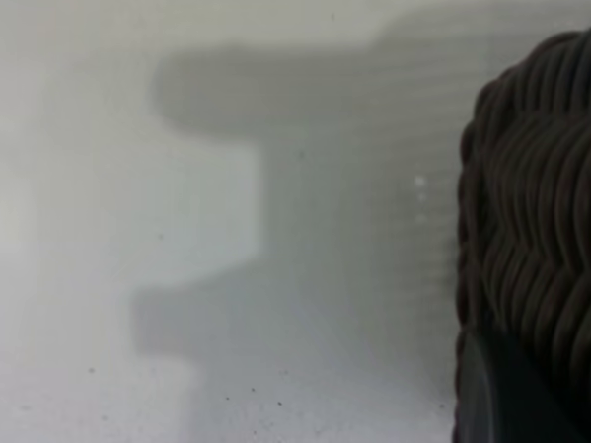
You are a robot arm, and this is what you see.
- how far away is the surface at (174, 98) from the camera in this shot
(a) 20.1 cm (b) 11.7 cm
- (a)
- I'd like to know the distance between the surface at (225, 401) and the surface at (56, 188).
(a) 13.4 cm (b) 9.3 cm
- (b)
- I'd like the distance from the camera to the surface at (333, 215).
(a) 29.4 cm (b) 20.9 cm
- (b)
